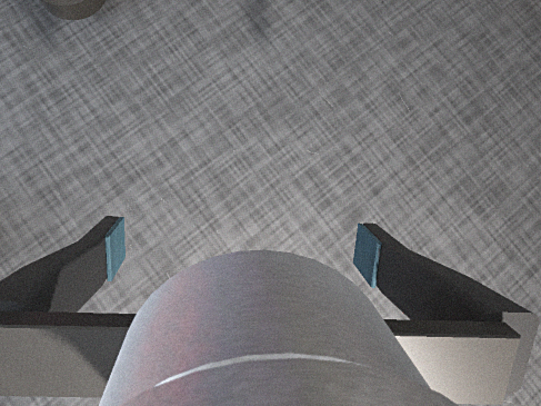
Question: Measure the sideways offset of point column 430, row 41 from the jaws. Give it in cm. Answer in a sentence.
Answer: The side-to-side move that centers the gripper on point column 430, row 41 is 16.9 centimeters to the right.

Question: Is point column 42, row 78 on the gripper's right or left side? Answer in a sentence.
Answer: Point column 42, row 78 is positioned to the gripper's left.

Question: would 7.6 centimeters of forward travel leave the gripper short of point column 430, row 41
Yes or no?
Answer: Yes.

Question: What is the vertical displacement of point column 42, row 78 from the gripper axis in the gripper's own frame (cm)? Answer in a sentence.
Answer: In the wrist camera image, the vertical offset of point column 42, row 78 from the gripper's pointing line is 7.3 centimeters up.

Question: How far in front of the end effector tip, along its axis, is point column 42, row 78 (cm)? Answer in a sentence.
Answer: Ignoring sideways offset, point column 42, row 78 is ahead of the fingertips along the approach axis by 13.3 centimeters.

